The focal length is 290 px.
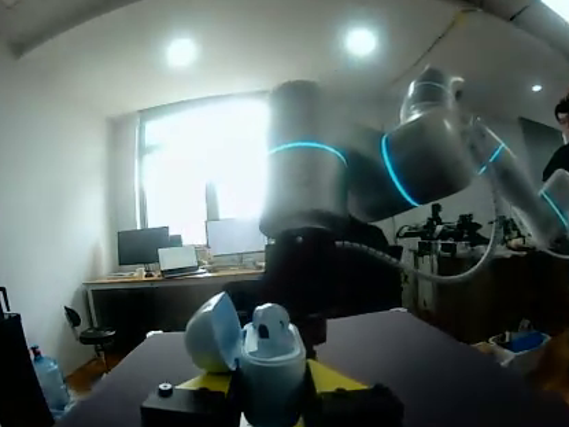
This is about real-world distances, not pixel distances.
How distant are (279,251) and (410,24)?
246.4 centimetres

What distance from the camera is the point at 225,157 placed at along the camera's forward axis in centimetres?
290.8

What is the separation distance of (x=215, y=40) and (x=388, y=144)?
225.3cm

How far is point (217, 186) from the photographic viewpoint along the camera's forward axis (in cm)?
289.9

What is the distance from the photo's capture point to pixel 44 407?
887 mm

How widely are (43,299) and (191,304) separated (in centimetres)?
135.7

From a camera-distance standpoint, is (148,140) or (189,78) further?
(148,140)

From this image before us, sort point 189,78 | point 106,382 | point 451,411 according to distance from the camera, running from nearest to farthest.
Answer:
point 451,411
point 106,382
point 189,78

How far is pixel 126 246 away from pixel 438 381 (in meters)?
2.762

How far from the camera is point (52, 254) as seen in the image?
1707 millimetres

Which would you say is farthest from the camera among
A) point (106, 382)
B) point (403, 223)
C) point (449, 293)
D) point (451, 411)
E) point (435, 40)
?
point (403, 223)

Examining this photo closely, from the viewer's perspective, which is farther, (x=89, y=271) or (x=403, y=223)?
(x=403, y=223)

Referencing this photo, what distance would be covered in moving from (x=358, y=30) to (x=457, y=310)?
2.252m

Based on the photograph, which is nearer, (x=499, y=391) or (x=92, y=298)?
(x=499, y=391)

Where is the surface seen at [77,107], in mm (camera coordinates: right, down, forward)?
(-1935, -1097, 2111)

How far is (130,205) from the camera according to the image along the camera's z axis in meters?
2.803

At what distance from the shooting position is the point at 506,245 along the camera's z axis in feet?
5.067

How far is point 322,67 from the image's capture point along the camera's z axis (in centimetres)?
254.2

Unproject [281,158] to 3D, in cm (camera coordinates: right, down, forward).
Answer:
(-0.2, -5.6, 28.9)

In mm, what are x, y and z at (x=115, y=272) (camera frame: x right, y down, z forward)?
(-1755, 567, 2591)

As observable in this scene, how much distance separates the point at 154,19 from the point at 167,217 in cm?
197.5

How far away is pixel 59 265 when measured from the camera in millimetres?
1772

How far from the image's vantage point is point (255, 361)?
0.089m
